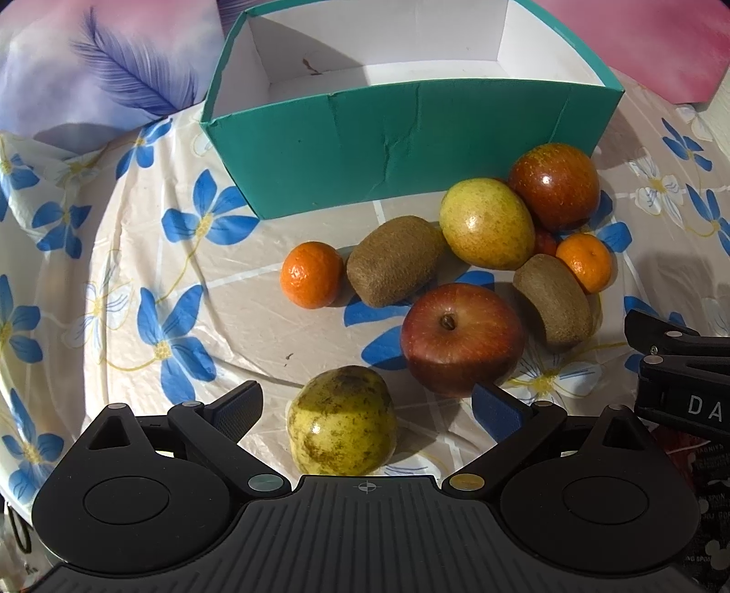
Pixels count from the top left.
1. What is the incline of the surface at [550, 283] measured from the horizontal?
9°
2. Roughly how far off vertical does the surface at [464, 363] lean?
61°
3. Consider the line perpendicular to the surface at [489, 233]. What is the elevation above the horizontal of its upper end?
49°
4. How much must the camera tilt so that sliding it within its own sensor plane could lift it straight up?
69°
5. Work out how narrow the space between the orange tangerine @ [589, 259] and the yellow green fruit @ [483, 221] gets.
2.7 centimeters
